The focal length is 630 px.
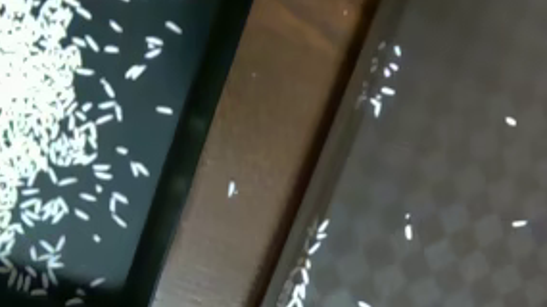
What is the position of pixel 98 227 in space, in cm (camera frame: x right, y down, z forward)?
(-6.8, 2.9, 24.6)

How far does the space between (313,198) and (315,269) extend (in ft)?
0.099

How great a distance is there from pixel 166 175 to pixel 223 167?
0.024 m

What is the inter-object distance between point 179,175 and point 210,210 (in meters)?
0.024

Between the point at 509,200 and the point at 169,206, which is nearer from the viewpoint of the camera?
the point at 169,206

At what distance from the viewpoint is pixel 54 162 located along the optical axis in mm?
241

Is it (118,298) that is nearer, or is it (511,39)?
(118,298)

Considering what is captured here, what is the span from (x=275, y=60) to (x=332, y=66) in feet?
0.079

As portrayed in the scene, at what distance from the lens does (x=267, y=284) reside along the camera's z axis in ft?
0.858

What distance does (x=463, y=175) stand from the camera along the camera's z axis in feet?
0.881

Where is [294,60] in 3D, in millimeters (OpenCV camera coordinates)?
(9, -38, 258)

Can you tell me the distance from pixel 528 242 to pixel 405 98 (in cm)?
8.8

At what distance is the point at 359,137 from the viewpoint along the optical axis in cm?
26.0

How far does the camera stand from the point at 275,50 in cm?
25.6

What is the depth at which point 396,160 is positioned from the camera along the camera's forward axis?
0.263 meters

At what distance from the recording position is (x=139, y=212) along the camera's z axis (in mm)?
248

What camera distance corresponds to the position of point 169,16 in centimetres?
24.5

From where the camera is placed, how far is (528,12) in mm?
269

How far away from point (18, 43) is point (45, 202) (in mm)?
60

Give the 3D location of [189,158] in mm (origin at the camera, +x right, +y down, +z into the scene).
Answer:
(-31, 2, 236)
